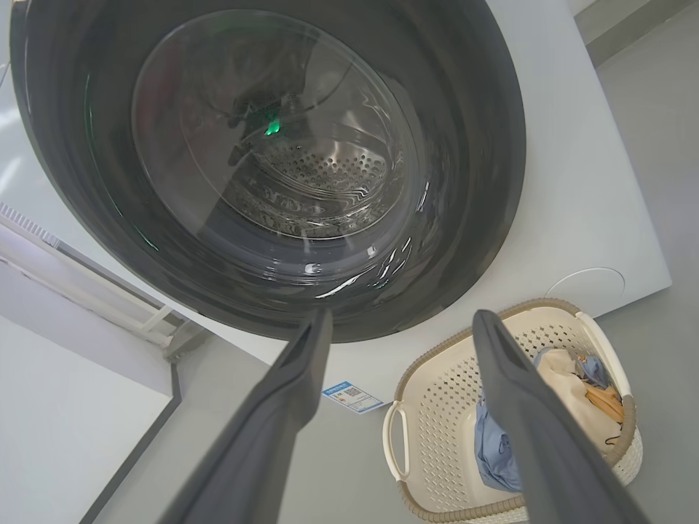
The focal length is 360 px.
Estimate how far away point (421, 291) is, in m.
0.418
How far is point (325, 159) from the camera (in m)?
0.394
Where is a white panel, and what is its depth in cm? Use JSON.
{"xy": [14, 392], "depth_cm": 108.9}
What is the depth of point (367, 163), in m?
0.392
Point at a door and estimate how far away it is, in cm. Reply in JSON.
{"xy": [480, 144], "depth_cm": 30.3}
